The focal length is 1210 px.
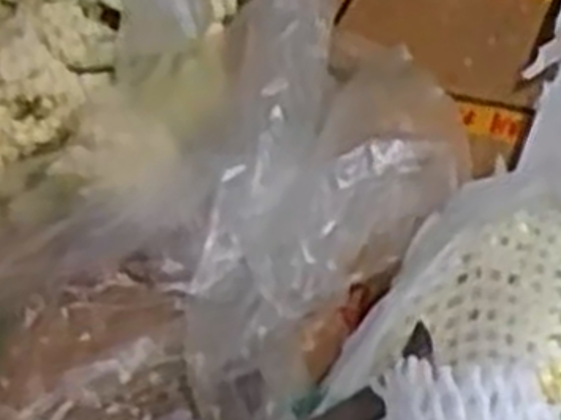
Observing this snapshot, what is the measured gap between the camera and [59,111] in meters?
0.78

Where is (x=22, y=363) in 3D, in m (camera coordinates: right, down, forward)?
(-0.136, 0.082, 0.670)

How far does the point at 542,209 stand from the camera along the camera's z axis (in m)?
0.60

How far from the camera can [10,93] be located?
0.77m

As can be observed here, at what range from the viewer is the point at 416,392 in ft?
1.62

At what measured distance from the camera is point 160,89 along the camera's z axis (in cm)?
83.3

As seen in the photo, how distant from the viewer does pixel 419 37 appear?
3.155ft

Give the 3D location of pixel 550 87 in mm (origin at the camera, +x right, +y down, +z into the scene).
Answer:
(191, -86, 835)

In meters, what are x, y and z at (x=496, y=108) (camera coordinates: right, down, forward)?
(0.158, -0.074, 0.869)

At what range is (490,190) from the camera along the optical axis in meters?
0.65

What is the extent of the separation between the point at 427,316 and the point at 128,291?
212 mm

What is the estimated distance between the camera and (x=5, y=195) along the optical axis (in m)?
0.77

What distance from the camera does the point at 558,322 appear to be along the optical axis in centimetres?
52.5
